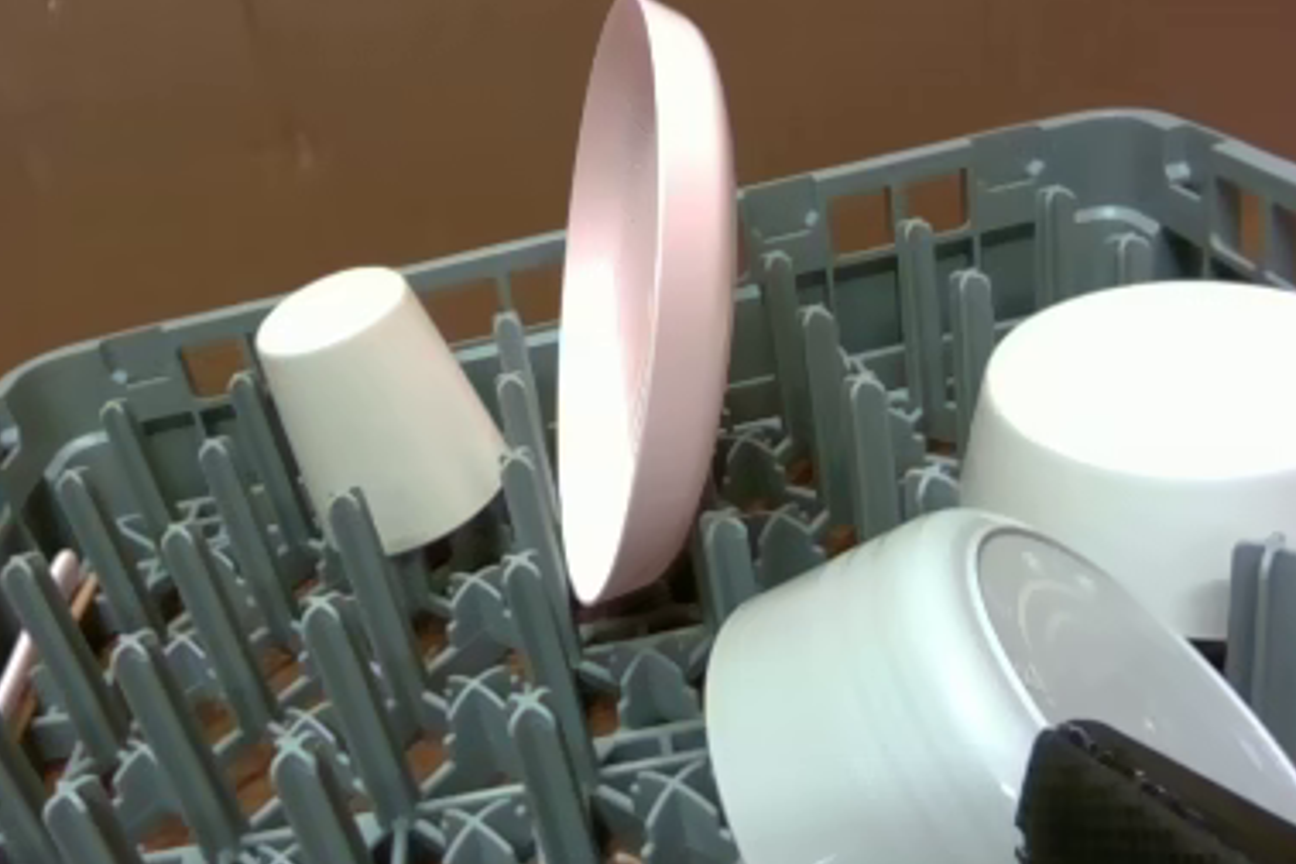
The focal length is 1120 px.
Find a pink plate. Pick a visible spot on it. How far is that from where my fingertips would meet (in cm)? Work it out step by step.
Where the fingertips would meet: pixel (498, 777), depth: about 9.5 cm
Pink plate: pixel (622, 529), depth: about 27.9 cm
Ahead = object depth - fingertip depth = 27.9 - 9.5 = 18.4 cm
Right of the fingertips: about 3.1 cm
Down from the fingertips: about 0.5 cm
Total distance = sqrt(ahead^2 + right^2 + down^2) = sqrt(18.4^2 + 3.1^2 + 0.5^2) = 18.7 cm
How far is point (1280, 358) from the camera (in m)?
0.280
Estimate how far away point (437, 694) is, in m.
0.370
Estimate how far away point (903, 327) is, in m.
0.446
